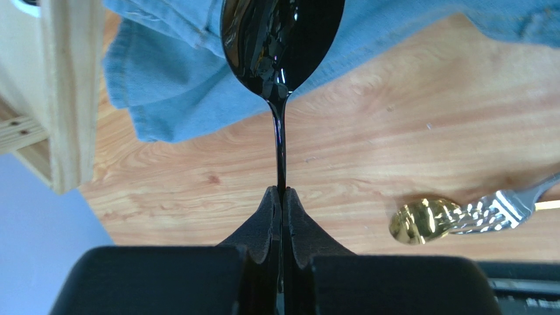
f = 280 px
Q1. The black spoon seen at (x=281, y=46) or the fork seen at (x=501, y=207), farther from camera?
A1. The fork.

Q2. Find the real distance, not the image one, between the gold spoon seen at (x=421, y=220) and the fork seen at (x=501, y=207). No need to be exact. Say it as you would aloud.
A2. Five centimetres.

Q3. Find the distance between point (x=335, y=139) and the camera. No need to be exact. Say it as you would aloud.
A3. Twenty-four centimetres.

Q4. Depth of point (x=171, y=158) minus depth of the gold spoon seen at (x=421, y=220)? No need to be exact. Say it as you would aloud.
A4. Thirteen centimetres.

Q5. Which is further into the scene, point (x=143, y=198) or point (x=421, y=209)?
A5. Point (x=143, y=198).

